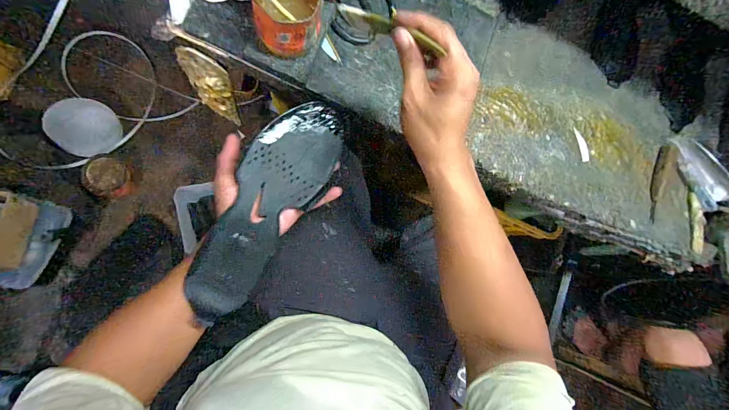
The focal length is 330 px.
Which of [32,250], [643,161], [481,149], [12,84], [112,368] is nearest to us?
[112,368]

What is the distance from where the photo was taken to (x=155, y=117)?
3.267 feet

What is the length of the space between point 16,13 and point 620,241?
4.797 feet

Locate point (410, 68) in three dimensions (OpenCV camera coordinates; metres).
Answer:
(0.042, -0.126, 0.304)

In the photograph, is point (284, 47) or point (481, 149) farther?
point (481, 149)

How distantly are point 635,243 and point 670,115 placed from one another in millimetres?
236

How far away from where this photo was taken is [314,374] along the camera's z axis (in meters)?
0.347

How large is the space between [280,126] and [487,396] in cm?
38.0

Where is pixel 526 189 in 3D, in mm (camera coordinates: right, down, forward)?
(258, -24, 528)

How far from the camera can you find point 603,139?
0.552 m

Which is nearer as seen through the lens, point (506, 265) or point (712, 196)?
point (506, 265)

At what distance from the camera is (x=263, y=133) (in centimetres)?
42.2

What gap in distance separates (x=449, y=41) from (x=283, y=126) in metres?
0.235

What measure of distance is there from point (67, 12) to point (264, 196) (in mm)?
968

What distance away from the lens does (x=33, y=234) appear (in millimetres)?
731

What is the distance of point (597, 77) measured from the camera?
54.8 centimetres

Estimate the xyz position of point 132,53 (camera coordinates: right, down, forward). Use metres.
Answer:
(-0.678, -0.441, 0.964)

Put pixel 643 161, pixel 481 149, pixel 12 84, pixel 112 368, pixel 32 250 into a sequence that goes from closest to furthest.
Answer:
1. pixel 112 368
2. pixel 481 149
3. pixel 643 161
4. pixel 32 250
5. pixel 12 84

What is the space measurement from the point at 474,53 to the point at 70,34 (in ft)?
3.545

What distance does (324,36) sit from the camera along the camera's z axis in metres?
0.482

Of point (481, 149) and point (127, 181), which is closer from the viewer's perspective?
point (481, 149)

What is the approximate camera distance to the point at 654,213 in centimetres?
56.6

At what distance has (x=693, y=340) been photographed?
704mm
